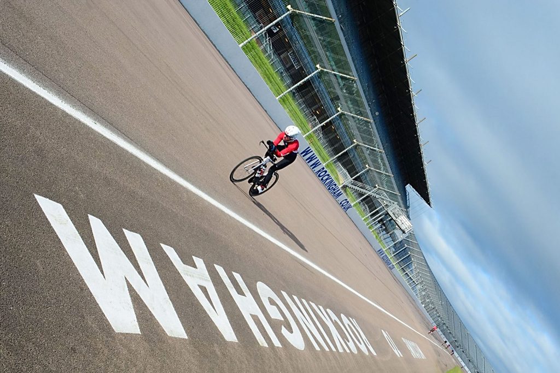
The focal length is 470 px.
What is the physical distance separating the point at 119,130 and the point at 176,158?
130cm

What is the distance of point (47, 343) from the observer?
117 inches

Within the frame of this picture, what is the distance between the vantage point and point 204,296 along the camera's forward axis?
16.4 feet

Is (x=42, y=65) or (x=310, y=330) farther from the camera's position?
(x=310, y=330)

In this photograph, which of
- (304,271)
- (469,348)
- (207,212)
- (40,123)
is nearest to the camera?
(40,123)

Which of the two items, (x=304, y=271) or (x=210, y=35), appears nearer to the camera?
(x=304, y=271)

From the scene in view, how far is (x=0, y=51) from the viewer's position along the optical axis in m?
4.88

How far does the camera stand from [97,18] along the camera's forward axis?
8.02 metres

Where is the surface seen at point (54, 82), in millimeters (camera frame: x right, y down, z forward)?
(-2602, -1198, 5418)

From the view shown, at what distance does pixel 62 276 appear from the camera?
3.41 metres

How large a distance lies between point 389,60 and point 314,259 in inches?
872

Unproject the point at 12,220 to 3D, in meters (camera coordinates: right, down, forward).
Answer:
(-1.95, 0.25, 3.42)

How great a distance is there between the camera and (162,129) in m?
7.57

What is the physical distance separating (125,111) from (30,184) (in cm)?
306

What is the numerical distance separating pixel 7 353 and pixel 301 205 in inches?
516

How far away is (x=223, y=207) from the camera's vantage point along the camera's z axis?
7.82m

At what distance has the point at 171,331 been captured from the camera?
4086 millimetres

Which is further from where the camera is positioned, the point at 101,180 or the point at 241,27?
the point at 241,27

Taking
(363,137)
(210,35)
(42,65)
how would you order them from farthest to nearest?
1. (363,137)
2. (210,35)
3. (42,65)

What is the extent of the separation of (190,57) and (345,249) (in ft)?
33.4

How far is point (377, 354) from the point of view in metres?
11.7

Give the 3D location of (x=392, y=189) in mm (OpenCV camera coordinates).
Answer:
(9218, 223, 38344)

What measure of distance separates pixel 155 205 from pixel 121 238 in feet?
3.78
